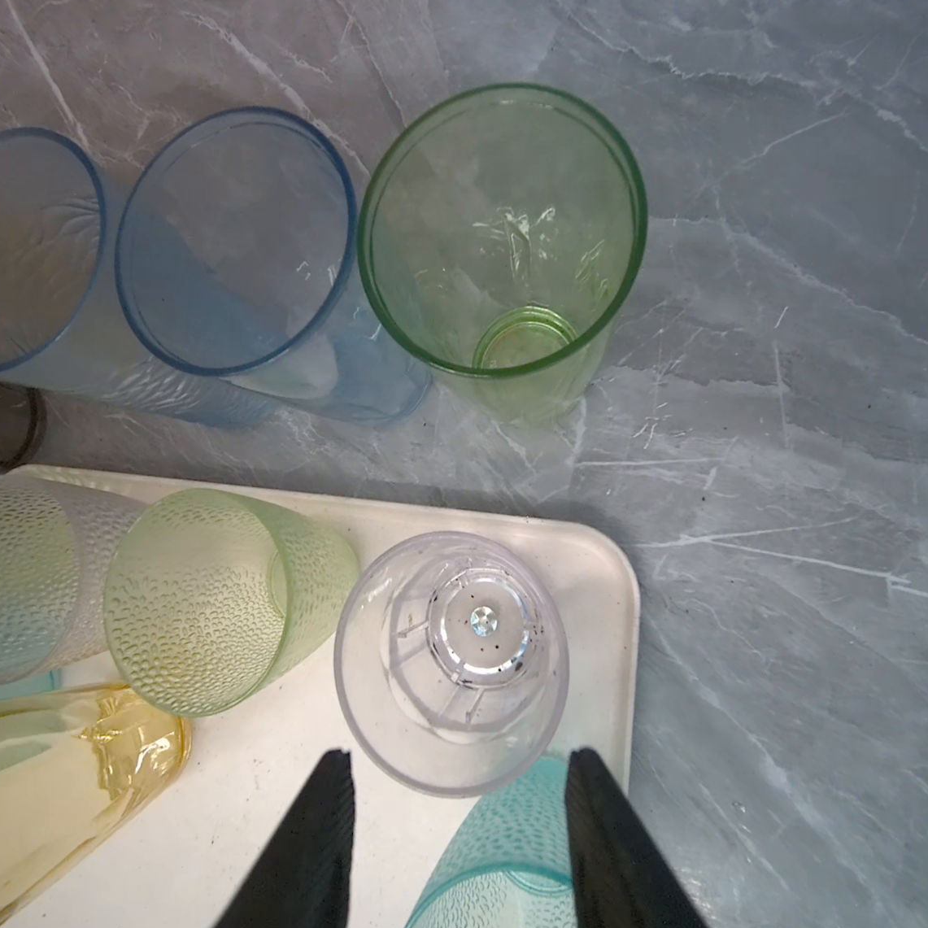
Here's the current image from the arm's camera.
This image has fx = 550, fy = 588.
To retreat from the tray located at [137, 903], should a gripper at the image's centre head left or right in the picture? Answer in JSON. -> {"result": "right"}
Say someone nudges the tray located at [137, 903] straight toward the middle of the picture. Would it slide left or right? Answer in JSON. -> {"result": "right"}
